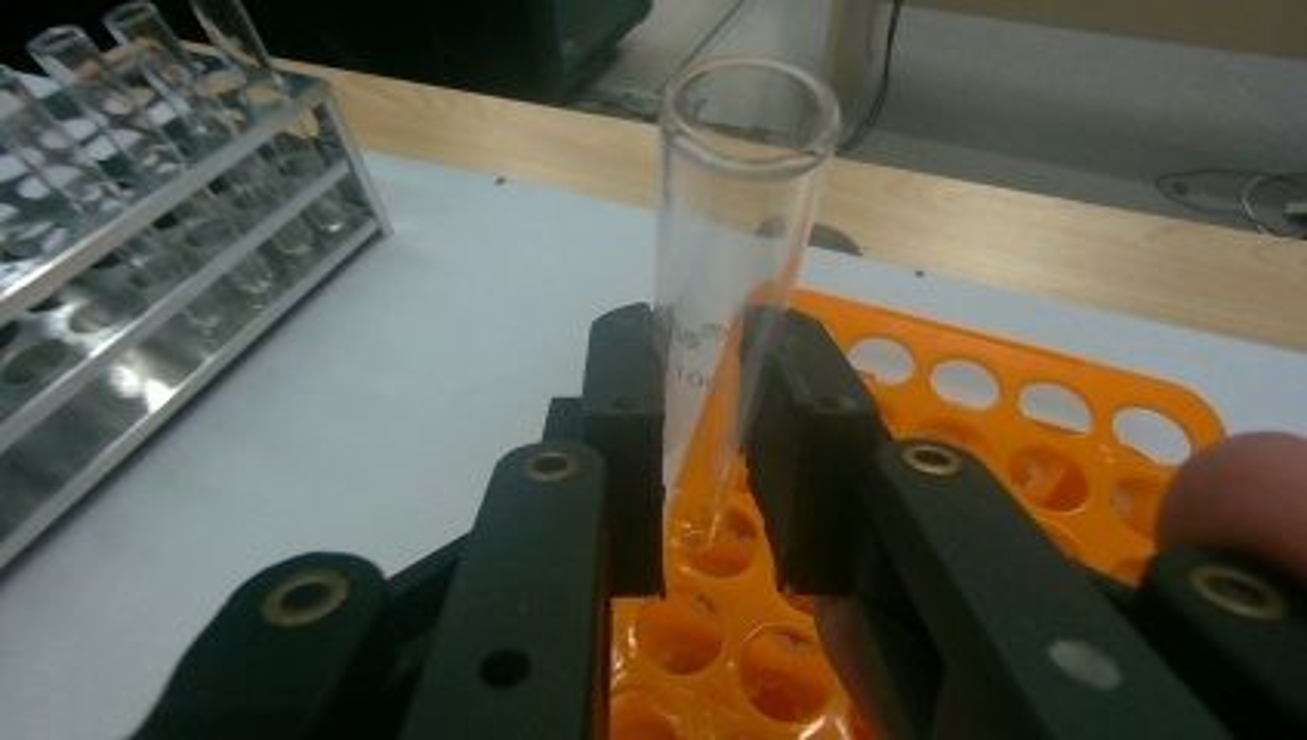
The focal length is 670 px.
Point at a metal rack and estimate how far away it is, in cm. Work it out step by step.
Location: (121, 331)
Edge pixels: (68, 213), (211, 378)
Size in the image = √((211 − 68)² + (378 − 213)²) = 218 px
Real size ≈ 6.9 cm
Depth = focal length × real size / size in the image = 670 × 6.9 / 218 = 21.2 cm
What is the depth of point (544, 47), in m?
1.43
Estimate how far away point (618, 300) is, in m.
0.27
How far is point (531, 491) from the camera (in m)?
0.07
